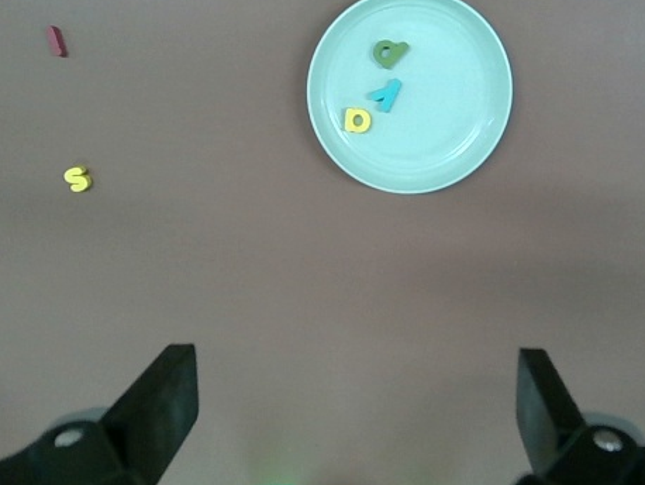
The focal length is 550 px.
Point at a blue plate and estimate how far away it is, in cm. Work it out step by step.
Pixel: (442, 127)
Endpoints: (307, 90), (511, 90)
Apparent size = 511 - 307 = 204 px
Actual size ≈ 19.8 cm
Distance from the camera = focal length * actual size / apparent size = 550 * 19.8 / 204 = 53.4 cm
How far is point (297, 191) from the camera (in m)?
0.571
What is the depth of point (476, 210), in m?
0.583
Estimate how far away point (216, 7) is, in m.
0.525
